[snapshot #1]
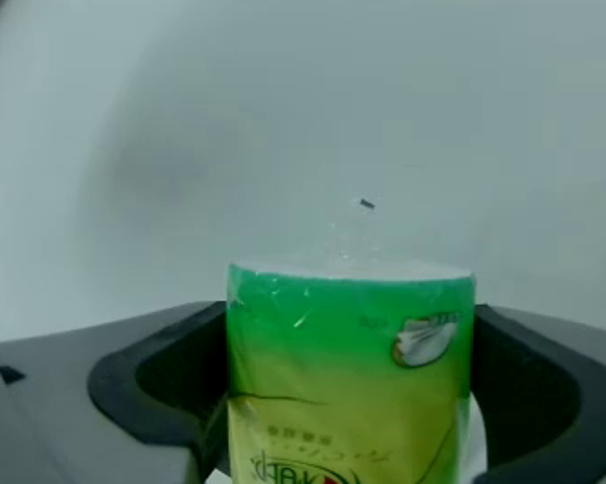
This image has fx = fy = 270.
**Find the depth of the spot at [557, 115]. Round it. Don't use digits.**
eleven centimetres

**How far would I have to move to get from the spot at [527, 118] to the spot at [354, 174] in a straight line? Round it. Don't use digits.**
eleven centimetres

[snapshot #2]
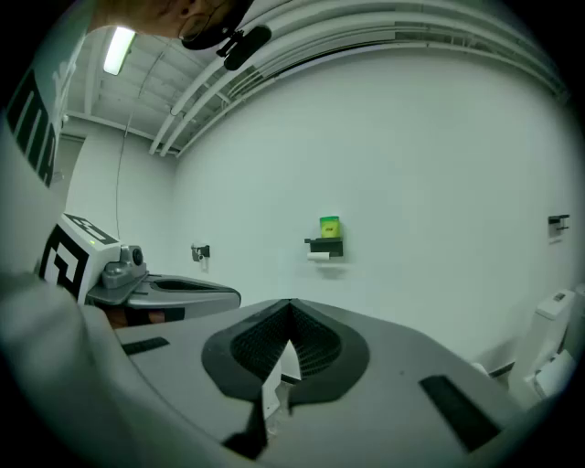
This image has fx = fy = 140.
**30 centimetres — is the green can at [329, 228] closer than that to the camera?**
nope

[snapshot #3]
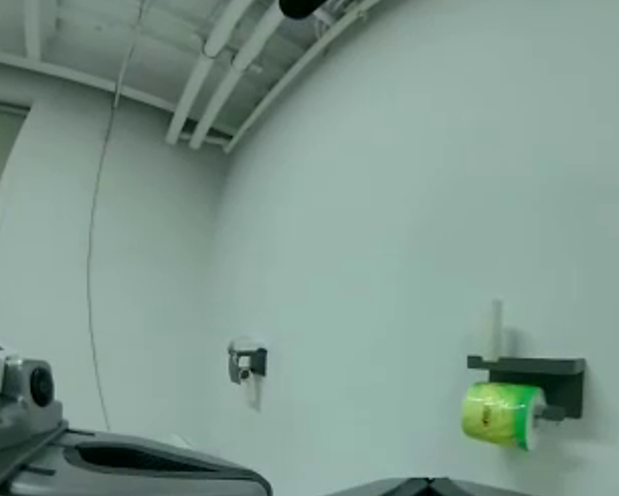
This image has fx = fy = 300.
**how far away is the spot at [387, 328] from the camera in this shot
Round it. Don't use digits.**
sixty-nine centimetres

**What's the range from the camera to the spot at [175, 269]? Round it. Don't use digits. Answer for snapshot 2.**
one hundred sixty-four centimetres

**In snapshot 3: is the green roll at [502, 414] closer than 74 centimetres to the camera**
yep

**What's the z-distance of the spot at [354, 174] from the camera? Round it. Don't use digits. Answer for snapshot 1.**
sixteen centimetres

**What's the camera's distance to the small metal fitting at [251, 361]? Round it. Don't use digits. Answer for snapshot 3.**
one hundred twenty-six centimetres

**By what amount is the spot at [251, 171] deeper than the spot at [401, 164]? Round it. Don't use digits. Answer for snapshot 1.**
three centimetres

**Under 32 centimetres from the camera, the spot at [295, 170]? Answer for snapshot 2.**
nope

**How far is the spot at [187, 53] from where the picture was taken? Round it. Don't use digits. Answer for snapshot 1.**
eighteen centimetres

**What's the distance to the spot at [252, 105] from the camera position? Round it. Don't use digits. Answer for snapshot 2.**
one hundred three centimetres

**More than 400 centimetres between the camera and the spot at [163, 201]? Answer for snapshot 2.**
nope

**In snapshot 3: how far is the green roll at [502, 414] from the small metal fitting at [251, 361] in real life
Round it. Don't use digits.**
one hundred ten centimetres

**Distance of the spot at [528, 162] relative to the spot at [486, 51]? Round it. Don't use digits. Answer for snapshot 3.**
thirty-nine centimetres

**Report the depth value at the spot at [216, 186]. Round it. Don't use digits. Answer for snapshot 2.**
one hundred nineteen centimetres

